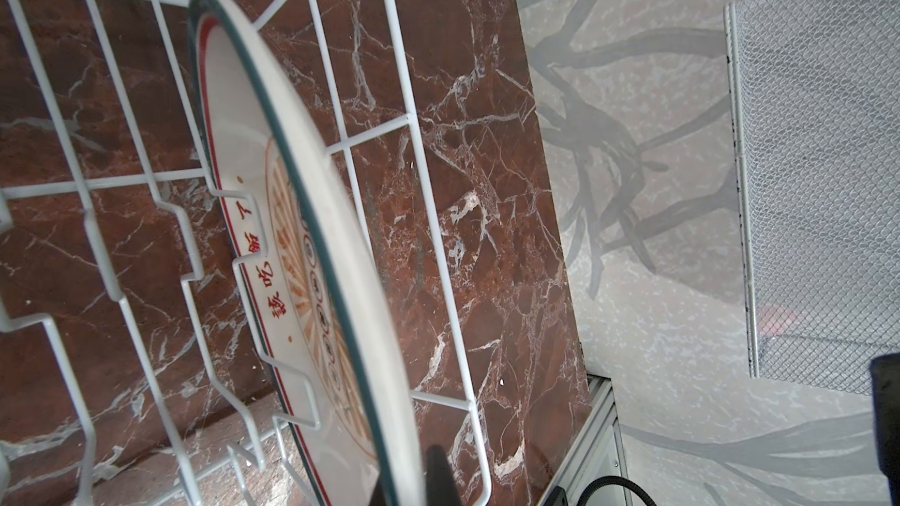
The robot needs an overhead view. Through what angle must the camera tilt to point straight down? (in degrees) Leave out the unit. 47
